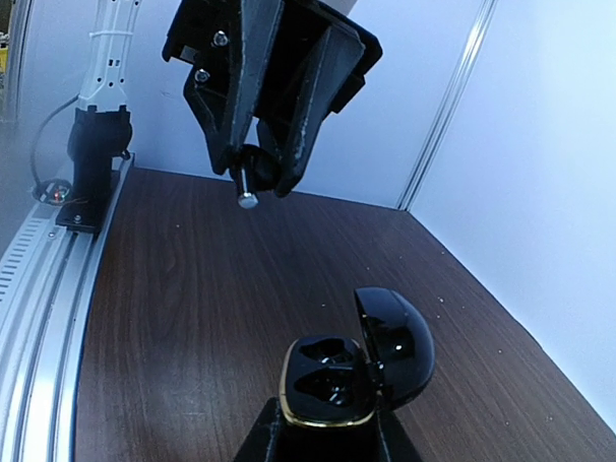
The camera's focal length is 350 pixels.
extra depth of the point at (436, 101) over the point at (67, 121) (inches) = 10.4
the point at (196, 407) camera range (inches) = 10.4
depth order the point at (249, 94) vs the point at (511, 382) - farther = point at (511, 382)
